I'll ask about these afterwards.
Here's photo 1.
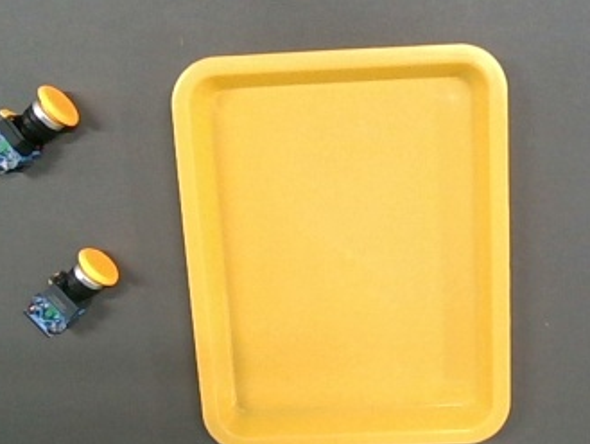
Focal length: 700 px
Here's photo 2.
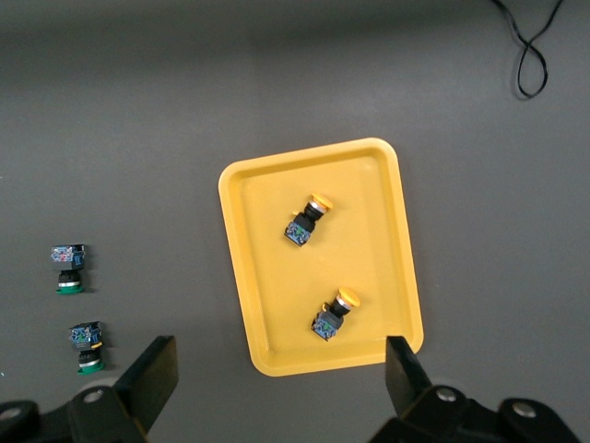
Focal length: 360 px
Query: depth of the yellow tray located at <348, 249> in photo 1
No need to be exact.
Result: 59cm
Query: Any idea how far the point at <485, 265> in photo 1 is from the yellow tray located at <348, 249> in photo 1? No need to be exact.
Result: 12cm
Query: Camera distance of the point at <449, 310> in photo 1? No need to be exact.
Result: 59cm
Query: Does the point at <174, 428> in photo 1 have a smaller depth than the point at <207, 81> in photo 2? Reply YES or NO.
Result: NO
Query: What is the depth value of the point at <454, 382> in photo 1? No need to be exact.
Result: 60cm
